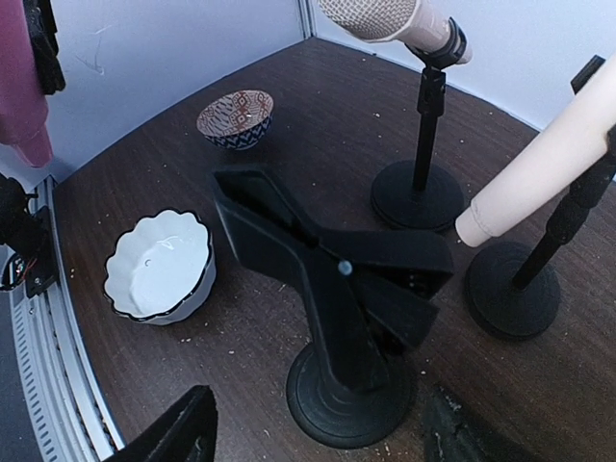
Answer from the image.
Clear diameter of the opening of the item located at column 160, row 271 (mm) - 130 mm
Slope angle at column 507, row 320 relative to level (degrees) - 6 degrees
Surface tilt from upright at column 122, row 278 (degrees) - 19 degrees
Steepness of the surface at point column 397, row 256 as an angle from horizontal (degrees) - 13 degrees
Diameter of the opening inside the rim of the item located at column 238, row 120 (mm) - 110 mm
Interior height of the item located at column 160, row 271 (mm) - 34 mm
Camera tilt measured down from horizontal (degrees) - 53 degrees
